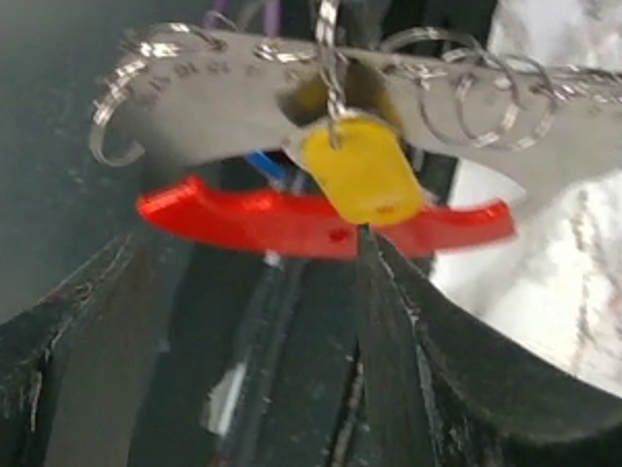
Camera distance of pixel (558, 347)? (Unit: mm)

Somewhere near 383 mm.

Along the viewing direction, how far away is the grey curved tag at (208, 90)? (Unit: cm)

It's 16.7 cm away.

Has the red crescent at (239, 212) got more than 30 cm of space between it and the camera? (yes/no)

No

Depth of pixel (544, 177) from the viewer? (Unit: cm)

Pixel (544, 177) sits about 22.7 cm away.

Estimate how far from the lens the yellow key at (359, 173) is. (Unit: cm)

19.1 cm, roughly.

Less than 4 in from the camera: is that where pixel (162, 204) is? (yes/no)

No

